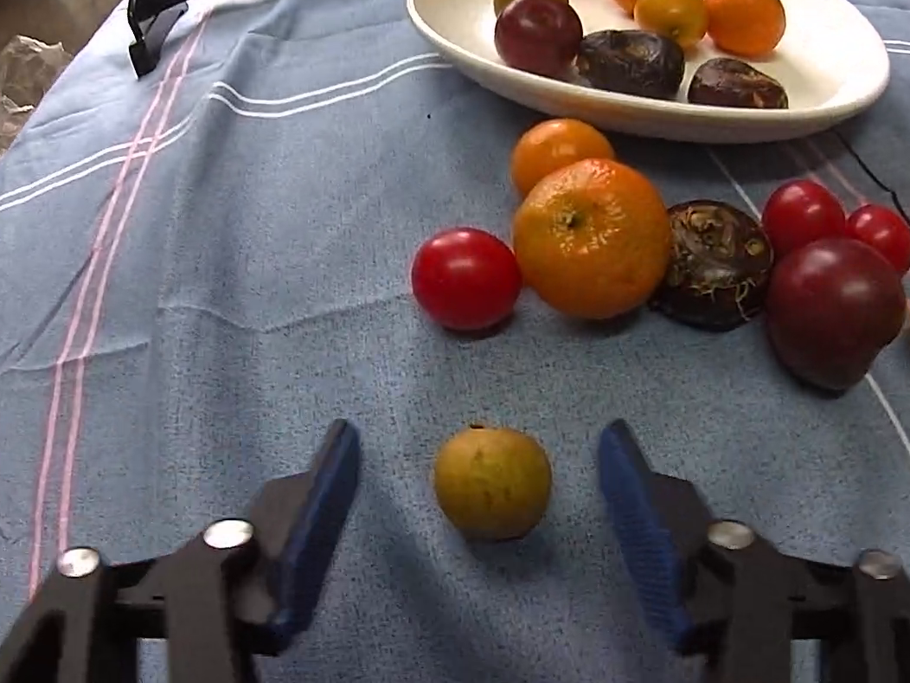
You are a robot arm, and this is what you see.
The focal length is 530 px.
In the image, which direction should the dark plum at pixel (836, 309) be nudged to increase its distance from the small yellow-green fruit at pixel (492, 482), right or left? right
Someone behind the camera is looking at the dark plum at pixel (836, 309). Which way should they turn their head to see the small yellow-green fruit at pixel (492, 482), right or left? left
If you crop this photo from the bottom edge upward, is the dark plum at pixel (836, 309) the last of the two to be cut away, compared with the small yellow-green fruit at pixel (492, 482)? yes
